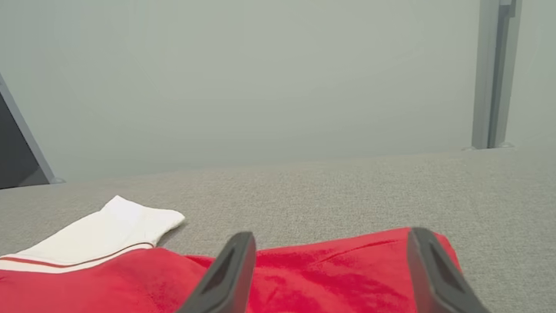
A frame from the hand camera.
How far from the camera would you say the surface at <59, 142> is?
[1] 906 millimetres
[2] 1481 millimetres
1
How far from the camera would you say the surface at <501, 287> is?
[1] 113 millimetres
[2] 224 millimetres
2
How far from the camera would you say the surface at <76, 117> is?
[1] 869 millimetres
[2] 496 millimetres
1
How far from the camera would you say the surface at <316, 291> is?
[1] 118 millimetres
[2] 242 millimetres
2
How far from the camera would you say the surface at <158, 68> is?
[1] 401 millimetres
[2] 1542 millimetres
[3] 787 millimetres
3
